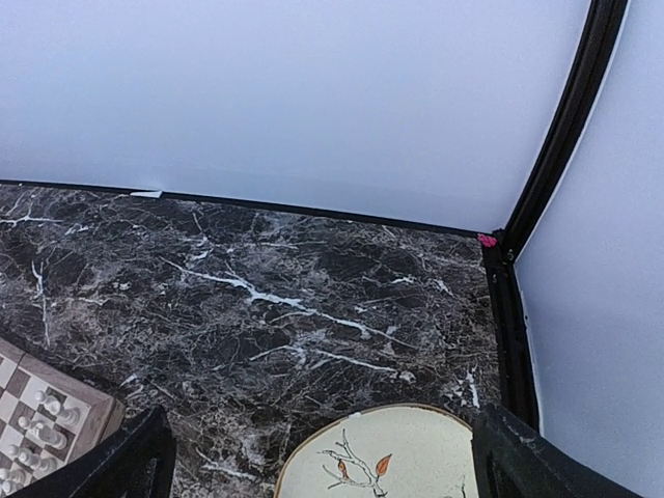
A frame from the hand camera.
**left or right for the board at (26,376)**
Left

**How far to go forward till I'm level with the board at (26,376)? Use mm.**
About 126 millimetres

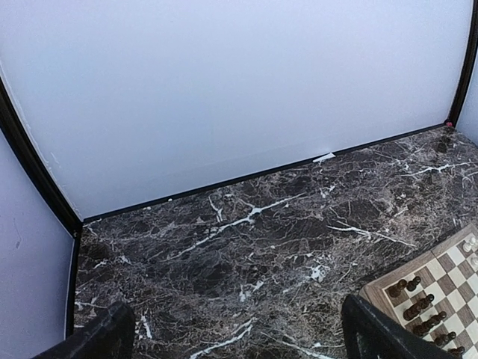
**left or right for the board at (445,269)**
Right

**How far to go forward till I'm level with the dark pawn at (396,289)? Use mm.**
About 137 millimetres

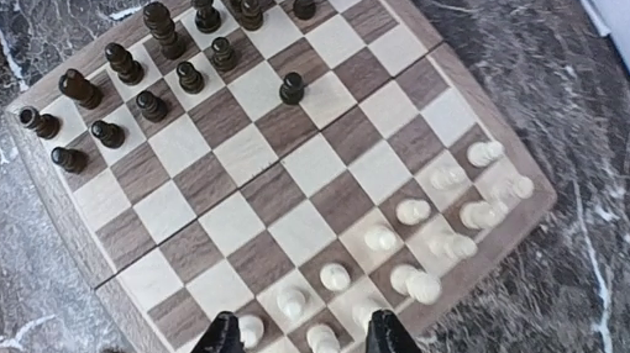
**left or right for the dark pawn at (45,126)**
Left

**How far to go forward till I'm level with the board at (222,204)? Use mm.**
About 138 millimetres

